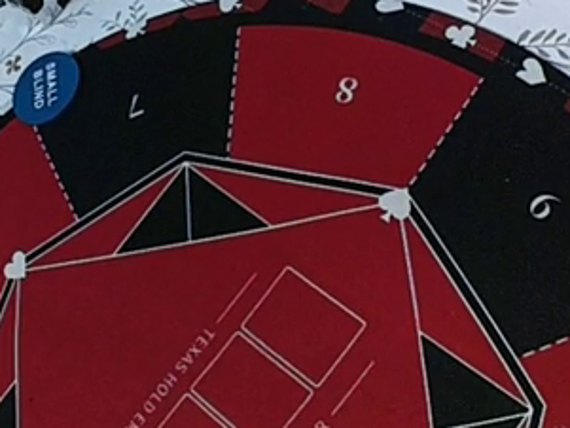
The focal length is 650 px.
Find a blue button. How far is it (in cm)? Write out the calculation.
Position in the image: (48, 84)
Edge pixels: (17, 116), (75, 58)
Size in the image = sqrt((75 - 17)^2 + (116 - 58)^2) = 82 px
True size ≈ 5.0 cm
Depth = focal length * true size / size in the image = 650 * 5.0 / 82 = 39.6 cm
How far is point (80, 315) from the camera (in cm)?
31.4
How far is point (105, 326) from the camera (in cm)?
30.7
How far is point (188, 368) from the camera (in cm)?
28.6
